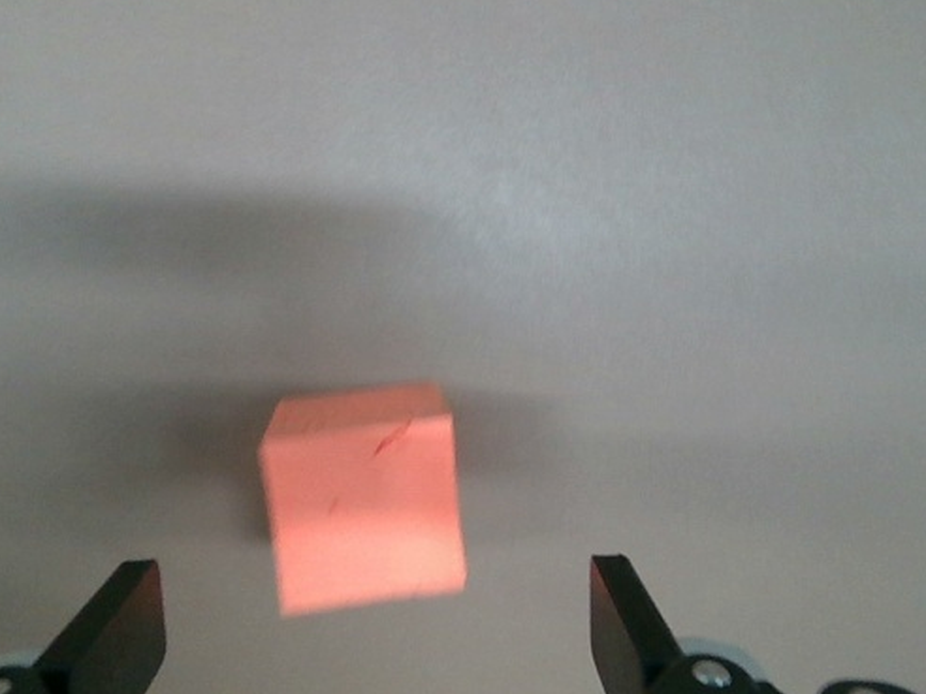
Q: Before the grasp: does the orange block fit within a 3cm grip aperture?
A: No
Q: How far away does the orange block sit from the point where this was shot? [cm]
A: Somewhere near 24.0cm.
